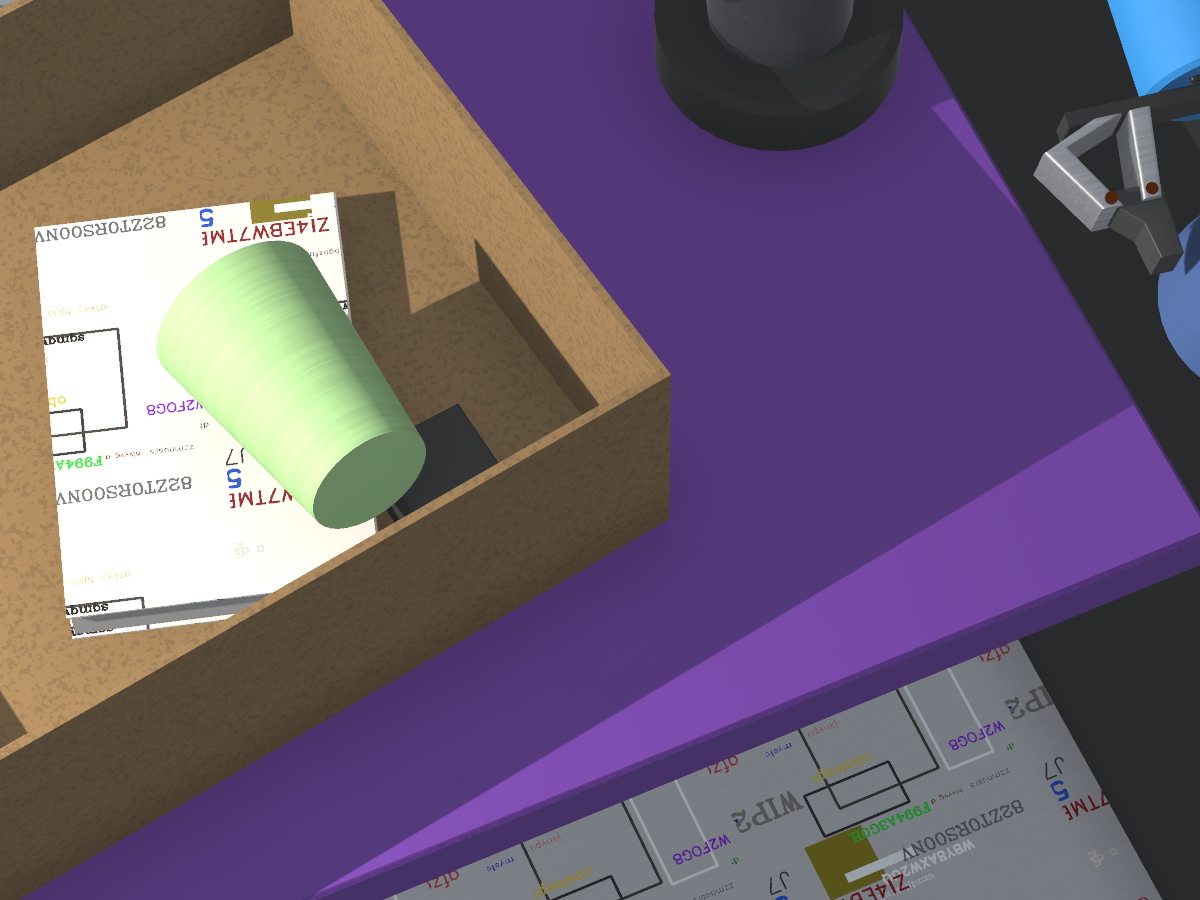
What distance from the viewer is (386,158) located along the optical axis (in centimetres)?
180.7

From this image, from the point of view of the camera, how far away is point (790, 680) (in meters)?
1.684

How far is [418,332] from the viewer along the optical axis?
176.3cm

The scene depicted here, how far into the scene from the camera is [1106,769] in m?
2.392

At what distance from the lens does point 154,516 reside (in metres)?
1.698

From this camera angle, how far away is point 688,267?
1782 millimetres

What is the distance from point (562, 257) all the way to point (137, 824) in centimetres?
28.4

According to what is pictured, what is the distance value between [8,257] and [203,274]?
0.498 feet

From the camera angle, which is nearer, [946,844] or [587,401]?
[587,401]

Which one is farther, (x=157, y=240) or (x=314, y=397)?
(x=157, y=240)

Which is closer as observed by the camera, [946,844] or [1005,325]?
[1005,325]

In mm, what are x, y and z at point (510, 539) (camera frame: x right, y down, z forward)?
(-36, 36, 1647)

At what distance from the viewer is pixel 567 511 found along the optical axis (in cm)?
165.8

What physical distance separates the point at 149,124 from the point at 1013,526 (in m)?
0.423

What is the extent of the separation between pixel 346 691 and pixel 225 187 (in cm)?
25.8

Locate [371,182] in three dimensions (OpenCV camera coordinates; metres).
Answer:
(-0.100, -0.117, 1.801)

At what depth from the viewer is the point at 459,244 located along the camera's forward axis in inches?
69.86
